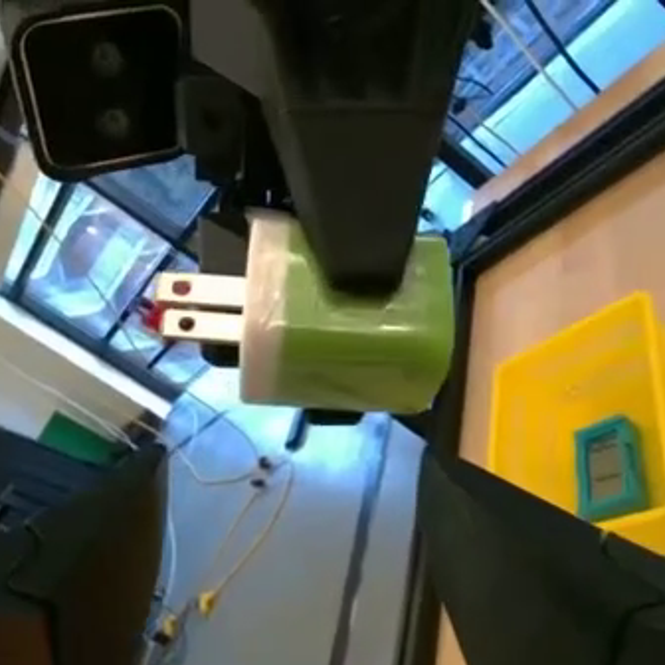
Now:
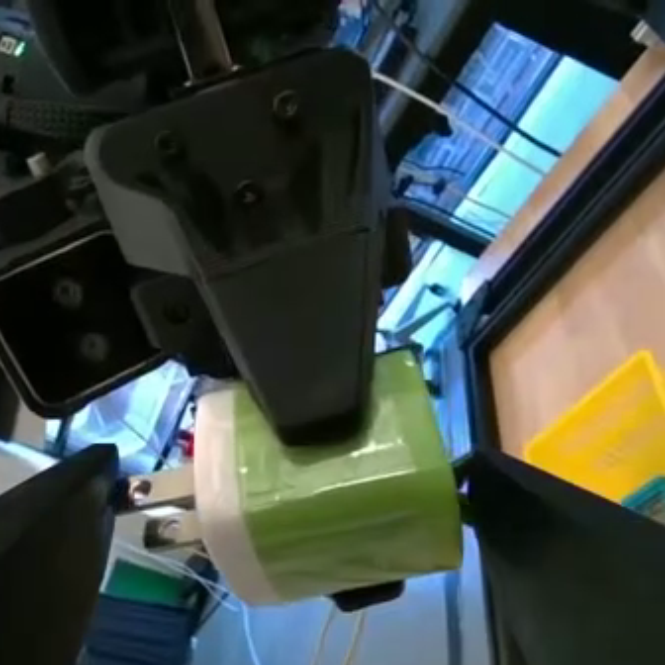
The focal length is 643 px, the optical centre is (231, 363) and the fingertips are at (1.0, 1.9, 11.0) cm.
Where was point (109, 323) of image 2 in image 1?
[136, 105]
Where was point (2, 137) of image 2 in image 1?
out of view
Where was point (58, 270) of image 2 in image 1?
[103, 31]
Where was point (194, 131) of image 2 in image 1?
out of view
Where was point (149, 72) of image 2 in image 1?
out of view
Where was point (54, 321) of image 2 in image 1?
[84, 85]
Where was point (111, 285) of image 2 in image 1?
[148, 68]
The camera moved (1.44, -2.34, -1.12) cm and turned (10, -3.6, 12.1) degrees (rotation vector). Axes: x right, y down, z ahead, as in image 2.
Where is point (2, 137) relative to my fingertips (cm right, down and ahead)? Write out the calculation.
In image 1: out of view, so can't triangulate
Depth ≈ 21.2 cm
Right of the camera = (x - centre x) * depth / focal length = (2 - 231) * 21.2 / 643 = -7.6 cm
Down from the camera = (y - centre y) * depth / focal length = (137 - 363) * 21.2 / 643 = -7.5 cm
From the fingertips = (right, down, depth) - fingertips = (-7.6, -7.5, 21.2) - (1.0, 1.9, 11.0) = (-8.6, -9.4, 10.2) cm
Between the fingers? no
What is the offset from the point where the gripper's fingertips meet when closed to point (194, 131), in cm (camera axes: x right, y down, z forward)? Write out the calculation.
In image 1: out of view, so can't triangulate
Depth ≈ 12.7 cm
Right of the camera = (x - centre x) * depth / focal length = (194 - 231) * 12.7 / 643 = -0.7 cm
Down from the camera = (y - centre y) * depth / focal length = (131 - 363) * 12.7 / 643 = -4.6 cm
From the fingertips = (right, down, depth) - fingertips = (-0.7, -4.6, 12.7) - (1.0, 1.9, 11.0) = (-1.7, -6.5, 1.7) cm
Between the fingers? no
